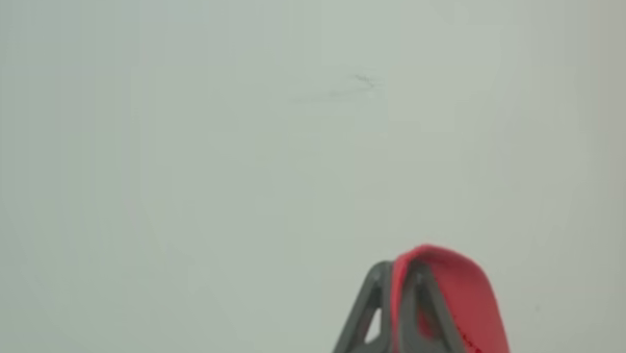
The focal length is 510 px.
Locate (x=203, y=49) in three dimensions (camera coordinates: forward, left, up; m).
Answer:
(0.471, 0.092, 0.106)

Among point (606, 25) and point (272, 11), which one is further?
point (606, 25)

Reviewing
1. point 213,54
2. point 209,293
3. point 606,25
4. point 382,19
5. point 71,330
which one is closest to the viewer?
point 71,330

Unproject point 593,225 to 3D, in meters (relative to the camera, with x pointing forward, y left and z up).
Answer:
(0.610, -0.362, -0.059)

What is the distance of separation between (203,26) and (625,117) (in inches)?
22.30

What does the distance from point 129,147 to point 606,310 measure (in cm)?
57.8

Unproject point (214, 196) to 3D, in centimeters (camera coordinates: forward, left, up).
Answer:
(44.8, 8.2, -1.8)

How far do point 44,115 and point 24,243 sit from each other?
9.7cm

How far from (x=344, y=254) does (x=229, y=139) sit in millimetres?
146

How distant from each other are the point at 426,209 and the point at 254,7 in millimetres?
251

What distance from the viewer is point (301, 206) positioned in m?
0.474

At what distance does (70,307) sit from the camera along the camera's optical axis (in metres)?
0.390

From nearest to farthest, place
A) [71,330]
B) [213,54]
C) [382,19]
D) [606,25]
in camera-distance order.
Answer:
1. [71,330]
2. [213,54]
3. [382,19]
4. [606,25]

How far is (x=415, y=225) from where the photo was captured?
0.514 metres

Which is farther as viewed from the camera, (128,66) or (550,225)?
(550,225)

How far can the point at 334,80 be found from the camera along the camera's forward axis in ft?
1.685

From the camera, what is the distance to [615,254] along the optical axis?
61.5cm

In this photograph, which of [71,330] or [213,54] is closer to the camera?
[71,330]

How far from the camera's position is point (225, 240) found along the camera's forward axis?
44.2 cm

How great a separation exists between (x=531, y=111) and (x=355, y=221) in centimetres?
28.2

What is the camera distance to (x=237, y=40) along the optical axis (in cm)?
48.6

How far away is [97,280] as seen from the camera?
1.316 feet

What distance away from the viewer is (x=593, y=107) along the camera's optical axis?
0.650m
